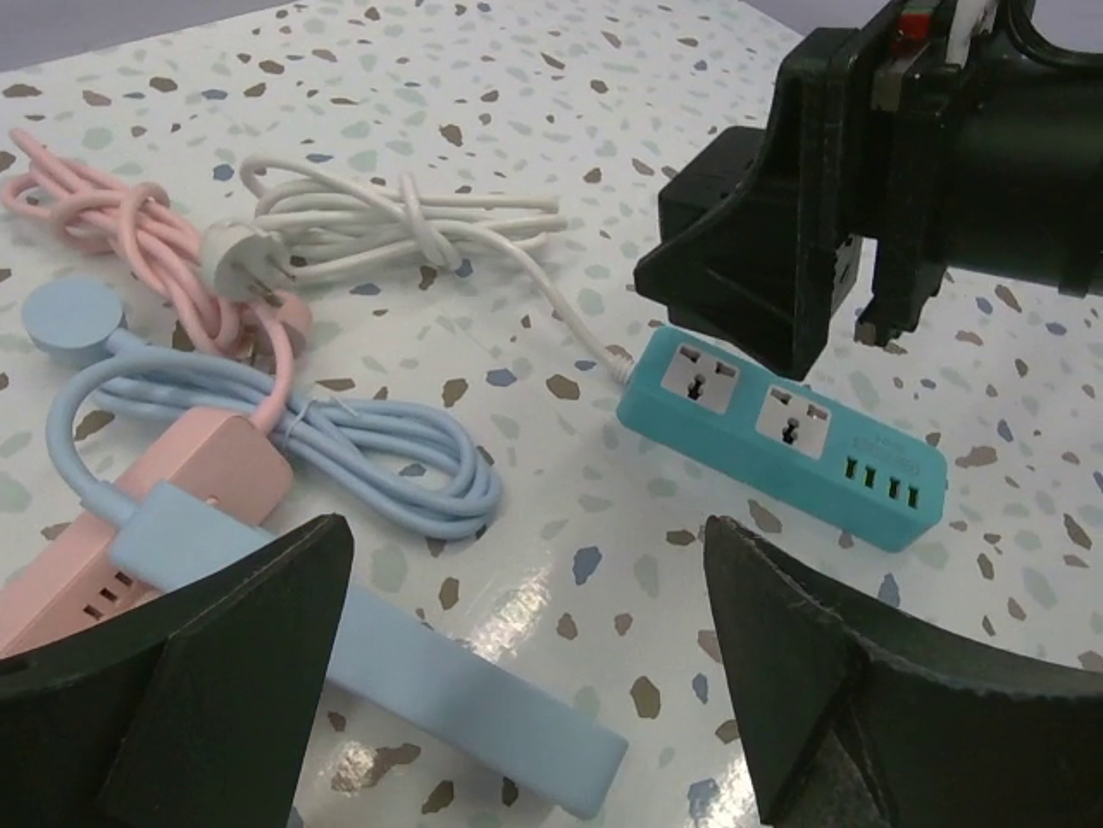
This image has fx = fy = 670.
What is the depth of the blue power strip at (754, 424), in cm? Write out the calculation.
Real size ≈ 15.8 cm
Opposite edges: (637, 369), (942, 514)
Size in pixels = √((942 − 637)² + (514 − 369)²) = 338 px
Distance = focal length × real size ÷ size in pixels = 670 × 15.8 ÷ 338 = 31.3 cm
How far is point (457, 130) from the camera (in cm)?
46.1
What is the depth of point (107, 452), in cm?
28.8
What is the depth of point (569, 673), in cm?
27.0
